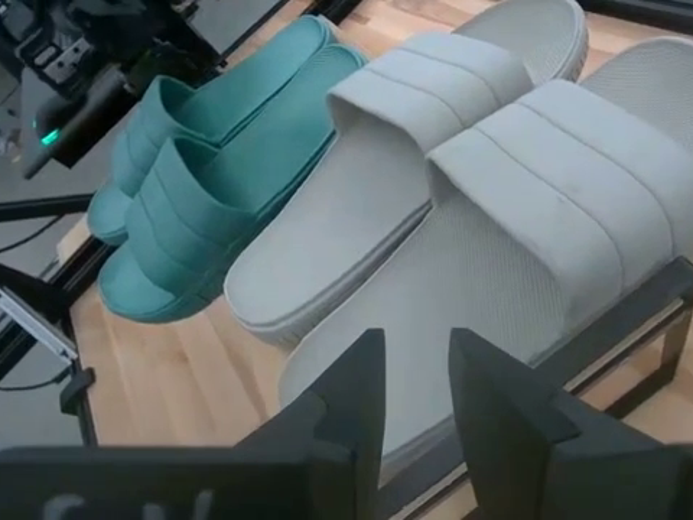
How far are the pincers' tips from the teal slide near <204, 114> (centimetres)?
That's about 36.0 centimetres.
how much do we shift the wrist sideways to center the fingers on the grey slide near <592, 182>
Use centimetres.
Looks like 6.8 centimetres right.
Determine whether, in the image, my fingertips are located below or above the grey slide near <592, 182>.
The fingertips appear below the grey slide near <592, 182> in the image.
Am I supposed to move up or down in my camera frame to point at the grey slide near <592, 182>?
I'd say up.
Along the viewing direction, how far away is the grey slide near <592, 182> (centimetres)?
Around 17.1 centimetres.
